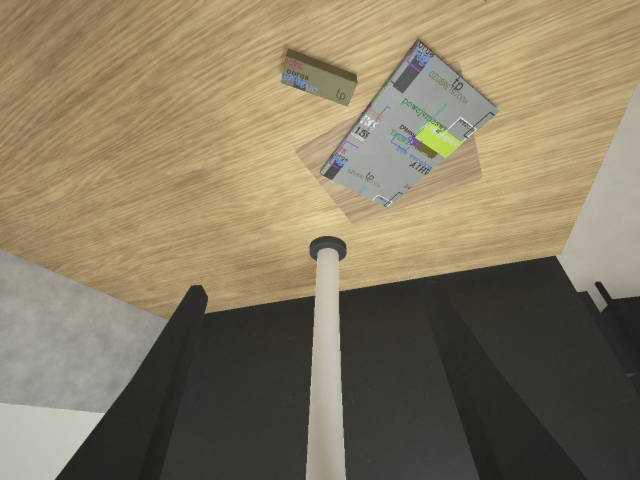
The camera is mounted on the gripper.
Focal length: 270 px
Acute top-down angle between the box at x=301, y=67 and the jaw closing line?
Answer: 16°
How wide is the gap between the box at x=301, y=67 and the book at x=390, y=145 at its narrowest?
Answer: 3 cm
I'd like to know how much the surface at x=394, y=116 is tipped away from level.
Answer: 0°
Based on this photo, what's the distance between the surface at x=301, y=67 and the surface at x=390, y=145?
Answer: 17 cm
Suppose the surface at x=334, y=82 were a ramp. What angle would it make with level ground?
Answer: 0°
